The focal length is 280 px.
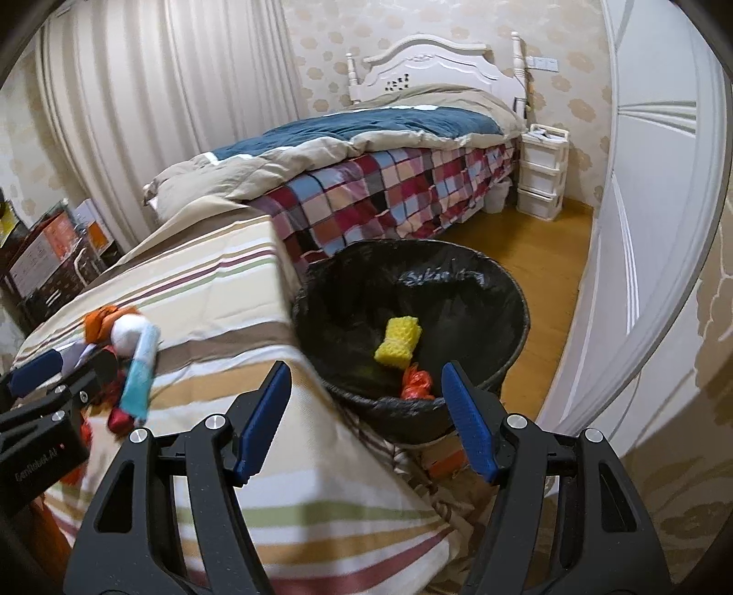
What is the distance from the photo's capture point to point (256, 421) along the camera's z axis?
76 mm

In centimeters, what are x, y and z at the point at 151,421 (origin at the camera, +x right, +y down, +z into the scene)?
(-16.0, 9.3, 14.8)

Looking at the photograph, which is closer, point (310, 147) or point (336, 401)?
point (336, 401)

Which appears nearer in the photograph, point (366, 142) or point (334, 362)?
point (334, 362)

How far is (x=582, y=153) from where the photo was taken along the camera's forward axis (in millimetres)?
1303

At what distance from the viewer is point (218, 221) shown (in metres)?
0.399

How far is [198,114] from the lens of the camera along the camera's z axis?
1.458 meters

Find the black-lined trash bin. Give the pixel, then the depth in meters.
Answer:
(513, 293), 0.302 meters

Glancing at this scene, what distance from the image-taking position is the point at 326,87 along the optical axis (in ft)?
7.207

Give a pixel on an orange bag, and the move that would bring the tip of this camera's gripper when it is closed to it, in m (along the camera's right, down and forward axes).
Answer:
[416,383], offset (0.061, 0.076, 0.216)

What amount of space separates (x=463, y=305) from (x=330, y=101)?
2.767 meters

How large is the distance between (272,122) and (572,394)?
259.8cm

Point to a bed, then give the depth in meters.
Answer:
(390, 183), 0.768 meters

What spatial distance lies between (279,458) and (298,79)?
2.822m

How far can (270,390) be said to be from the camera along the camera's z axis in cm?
9.3

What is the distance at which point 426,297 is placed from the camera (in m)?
0.406

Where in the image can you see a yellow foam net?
(397, 341)

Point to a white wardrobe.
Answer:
[651, 229]

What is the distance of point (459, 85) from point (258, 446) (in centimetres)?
208.0

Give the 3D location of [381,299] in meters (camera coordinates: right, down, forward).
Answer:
(0.021, 0.006, 0.428)

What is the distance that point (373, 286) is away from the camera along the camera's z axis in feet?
1.394
